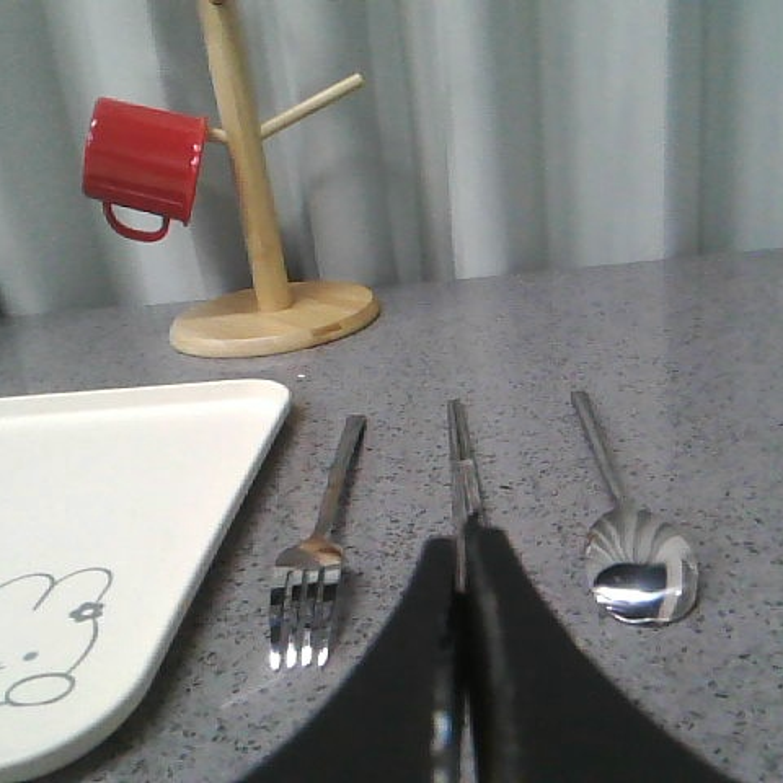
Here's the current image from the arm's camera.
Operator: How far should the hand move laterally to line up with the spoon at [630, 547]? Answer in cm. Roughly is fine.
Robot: Approximately 6 centimeters to the right.
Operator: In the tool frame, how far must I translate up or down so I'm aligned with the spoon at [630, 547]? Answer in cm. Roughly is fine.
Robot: The gripper should go 8 centimeters down.
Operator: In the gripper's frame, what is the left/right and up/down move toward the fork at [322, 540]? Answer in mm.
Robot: It's 50 millimeters to the left and 87 millimeters down.
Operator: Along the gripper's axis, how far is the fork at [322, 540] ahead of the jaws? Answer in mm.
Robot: About 150 millimeters.
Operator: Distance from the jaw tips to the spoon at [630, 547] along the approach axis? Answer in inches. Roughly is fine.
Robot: 6 inches.
